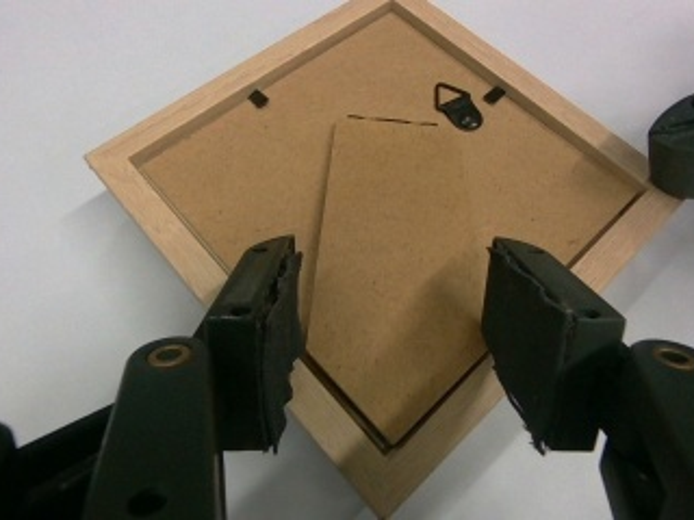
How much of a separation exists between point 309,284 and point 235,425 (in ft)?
0.160

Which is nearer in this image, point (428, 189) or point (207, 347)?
point (207, 347)

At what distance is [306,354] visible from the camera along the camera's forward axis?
10.9 cm

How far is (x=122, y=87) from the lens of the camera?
7.15 inches

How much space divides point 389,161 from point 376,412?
6.8 centimetres

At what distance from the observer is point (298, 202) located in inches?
5.09

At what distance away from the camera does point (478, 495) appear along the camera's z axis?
0.407 feet

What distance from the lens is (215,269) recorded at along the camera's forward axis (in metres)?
0.116

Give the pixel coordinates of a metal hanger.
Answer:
(460, 105)

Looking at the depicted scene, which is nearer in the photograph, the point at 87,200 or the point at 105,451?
the point at 105,451

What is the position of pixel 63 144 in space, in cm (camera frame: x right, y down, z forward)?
(-10.2, -4.2, 17.0)

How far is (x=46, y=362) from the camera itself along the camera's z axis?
13.7 cm

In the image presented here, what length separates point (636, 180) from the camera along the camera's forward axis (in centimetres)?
13.1

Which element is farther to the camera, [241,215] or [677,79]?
[677,79]

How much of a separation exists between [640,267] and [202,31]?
0.189 meters

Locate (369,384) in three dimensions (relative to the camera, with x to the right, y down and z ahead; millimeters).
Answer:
(5, 28, 104)

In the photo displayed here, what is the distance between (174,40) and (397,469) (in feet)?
0.603

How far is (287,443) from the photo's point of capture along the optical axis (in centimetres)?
12.9
